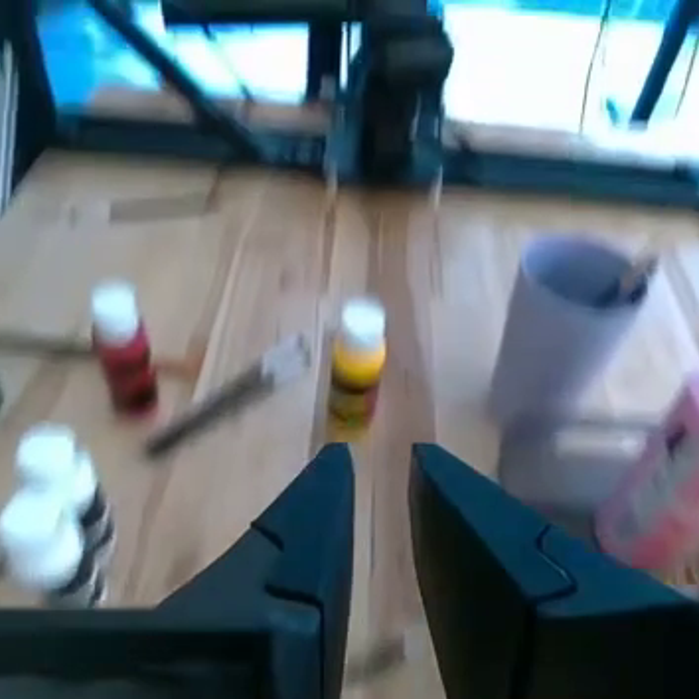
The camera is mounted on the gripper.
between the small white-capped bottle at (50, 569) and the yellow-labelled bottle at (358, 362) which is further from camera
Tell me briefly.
The yellow-labelled bottle is deeper.
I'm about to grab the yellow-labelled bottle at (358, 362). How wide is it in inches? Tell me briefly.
About 1.3 inches across.
